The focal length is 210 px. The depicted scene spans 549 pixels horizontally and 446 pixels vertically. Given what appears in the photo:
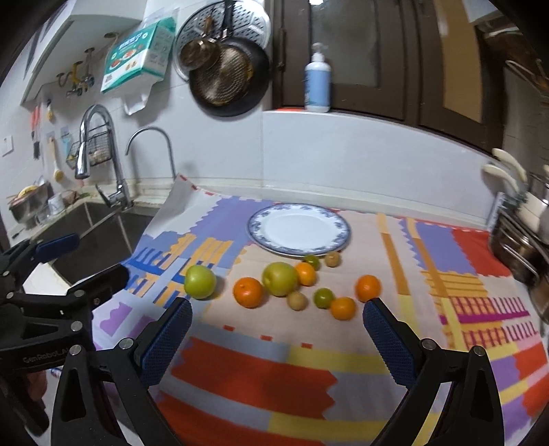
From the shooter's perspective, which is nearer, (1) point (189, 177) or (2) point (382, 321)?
(2) point (382, 321)

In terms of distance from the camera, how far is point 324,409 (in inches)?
6.23

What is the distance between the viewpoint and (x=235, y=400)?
0.167 meters

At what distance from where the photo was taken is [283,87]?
1.530 feet

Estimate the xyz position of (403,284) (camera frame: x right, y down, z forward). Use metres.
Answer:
(0.215, 0.083, 0.310)

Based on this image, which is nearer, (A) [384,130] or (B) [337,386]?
(B) [337,386]

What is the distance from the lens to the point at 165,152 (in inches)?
22.58

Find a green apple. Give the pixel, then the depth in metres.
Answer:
[200, 282], 0.268 metres

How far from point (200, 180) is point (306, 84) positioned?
0.405 meters

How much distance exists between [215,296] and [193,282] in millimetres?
45

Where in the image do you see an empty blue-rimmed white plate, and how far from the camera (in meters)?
[299,228], 0.457 meters

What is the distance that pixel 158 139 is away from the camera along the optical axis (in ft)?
1.812

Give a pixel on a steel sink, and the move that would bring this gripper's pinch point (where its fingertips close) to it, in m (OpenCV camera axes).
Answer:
(103,233), offset (-0.588, -0.044, 0.404)

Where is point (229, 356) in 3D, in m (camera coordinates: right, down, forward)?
(-0.056, 0.141, 0.213)

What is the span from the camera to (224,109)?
446 mm

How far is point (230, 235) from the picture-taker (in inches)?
17.10

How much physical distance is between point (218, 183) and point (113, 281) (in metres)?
0.512

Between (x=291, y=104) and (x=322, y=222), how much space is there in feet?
1.080

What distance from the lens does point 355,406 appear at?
0.157 m
